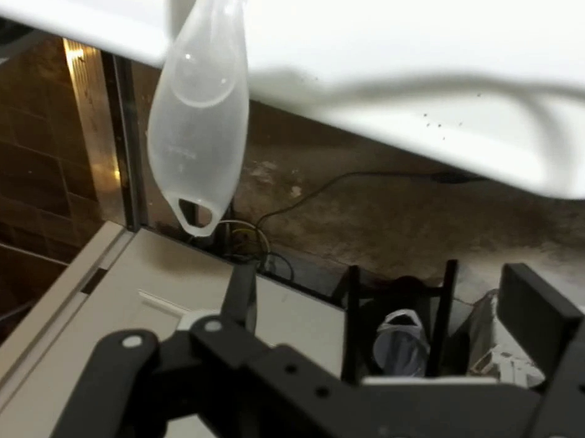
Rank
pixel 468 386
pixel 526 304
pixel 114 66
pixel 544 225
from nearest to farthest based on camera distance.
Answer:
1. pixel 468 386
2. pixel 526 304
3. pixel 114 66
4. pixel 544 225

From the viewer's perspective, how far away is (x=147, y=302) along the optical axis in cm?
172.8

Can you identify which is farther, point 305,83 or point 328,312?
point 328,312

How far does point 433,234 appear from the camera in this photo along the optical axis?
5.260 ft

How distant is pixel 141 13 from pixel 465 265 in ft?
5.285

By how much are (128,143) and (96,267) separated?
0.549 m

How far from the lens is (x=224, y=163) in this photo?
0.524ft

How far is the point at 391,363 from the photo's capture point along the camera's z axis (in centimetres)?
184.3

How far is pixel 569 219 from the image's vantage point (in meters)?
1.412

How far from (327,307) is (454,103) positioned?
72.61 inches

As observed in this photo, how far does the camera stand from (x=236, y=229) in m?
1.872

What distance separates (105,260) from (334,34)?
1719 mm

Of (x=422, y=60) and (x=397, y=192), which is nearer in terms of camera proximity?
(x=422, y=60)

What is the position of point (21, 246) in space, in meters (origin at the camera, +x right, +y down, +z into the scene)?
(-1.213, 0.124, 2.047)

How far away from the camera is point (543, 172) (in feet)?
0.786

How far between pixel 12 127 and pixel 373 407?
1776mm

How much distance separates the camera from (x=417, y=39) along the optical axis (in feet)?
0.702

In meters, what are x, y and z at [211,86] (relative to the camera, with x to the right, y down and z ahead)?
(-0.026, -0.043, 0.146)

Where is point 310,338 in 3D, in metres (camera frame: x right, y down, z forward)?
(0.078, 0.509, 1.935)

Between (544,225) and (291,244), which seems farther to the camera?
(291,244)

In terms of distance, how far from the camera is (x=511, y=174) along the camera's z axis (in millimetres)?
245

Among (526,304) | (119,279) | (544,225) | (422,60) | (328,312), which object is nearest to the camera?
(526,304)

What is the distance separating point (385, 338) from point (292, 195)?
0.702 m
